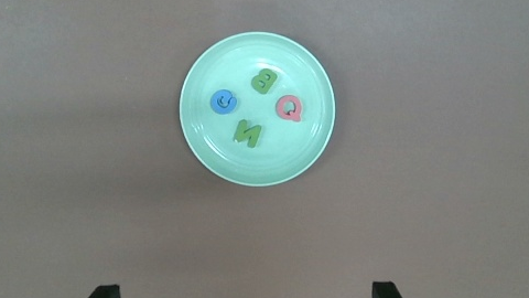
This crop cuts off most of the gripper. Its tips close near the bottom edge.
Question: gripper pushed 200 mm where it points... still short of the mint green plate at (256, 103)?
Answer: Yep

